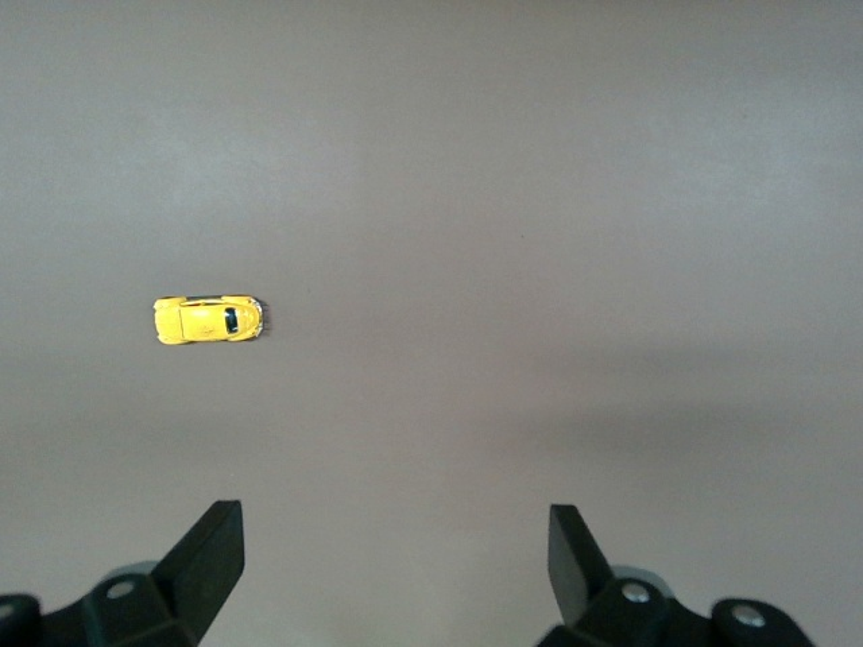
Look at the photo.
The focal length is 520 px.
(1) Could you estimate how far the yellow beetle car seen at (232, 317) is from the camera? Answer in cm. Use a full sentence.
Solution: The camera sees the yellow beetle car seen at (232, 317) at a depth of 51.0 centimeters.
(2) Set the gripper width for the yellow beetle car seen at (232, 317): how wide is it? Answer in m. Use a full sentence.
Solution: The width of the yellow beetle car seen at (232, 317) is 0.045 meters.
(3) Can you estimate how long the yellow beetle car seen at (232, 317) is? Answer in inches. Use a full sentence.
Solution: The longest measurement of the yellow beetle car seen at (232, 317) is around 4.1 inches.
